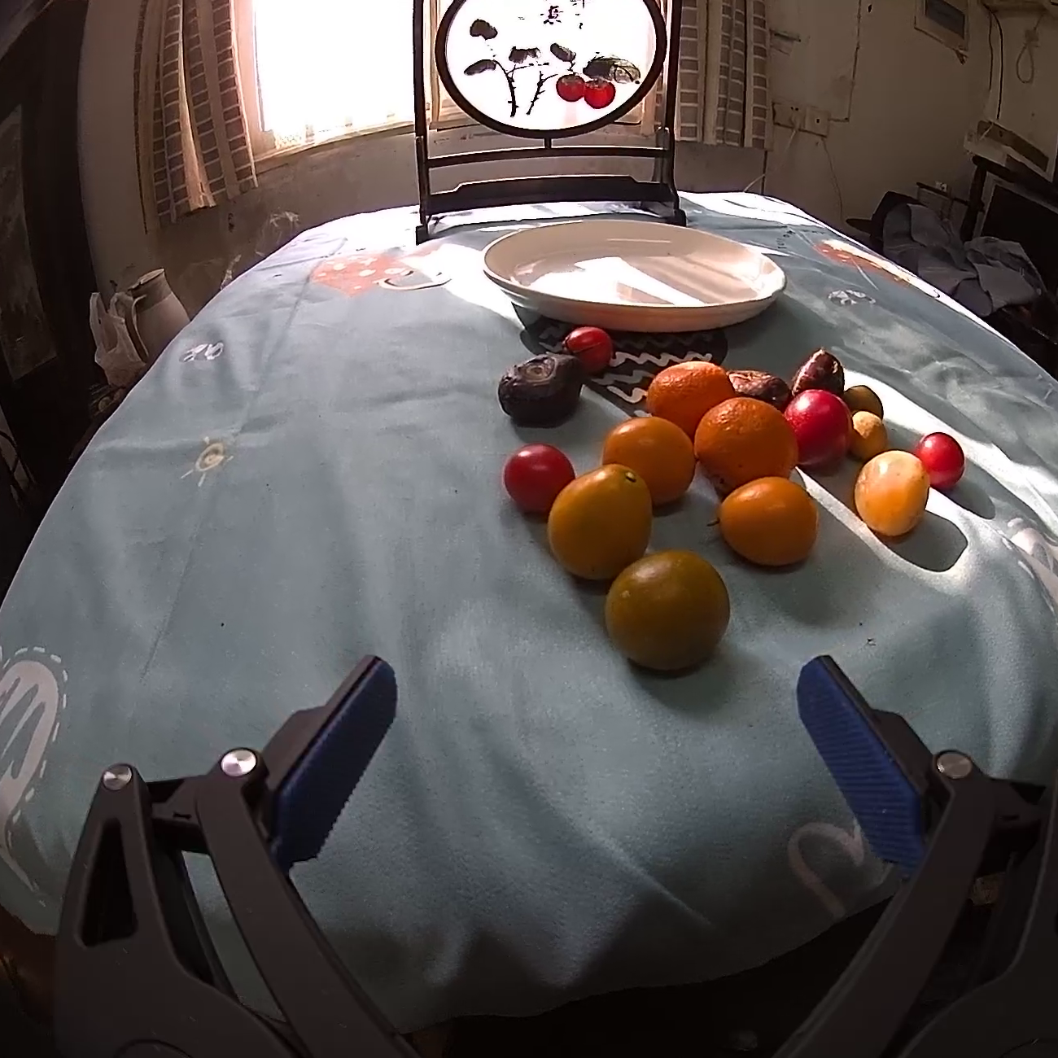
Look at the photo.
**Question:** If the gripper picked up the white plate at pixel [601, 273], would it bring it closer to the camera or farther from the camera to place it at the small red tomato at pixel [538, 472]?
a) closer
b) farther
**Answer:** a

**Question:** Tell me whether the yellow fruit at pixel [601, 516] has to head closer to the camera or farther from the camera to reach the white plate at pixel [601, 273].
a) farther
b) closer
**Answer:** a

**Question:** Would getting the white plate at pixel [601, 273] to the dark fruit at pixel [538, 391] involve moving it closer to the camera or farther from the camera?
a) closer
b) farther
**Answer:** a

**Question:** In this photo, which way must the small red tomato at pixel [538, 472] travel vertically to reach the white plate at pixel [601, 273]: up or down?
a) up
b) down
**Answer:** a

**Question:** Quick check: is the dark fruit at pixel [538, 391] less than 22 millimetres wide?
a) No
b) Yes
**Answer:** a

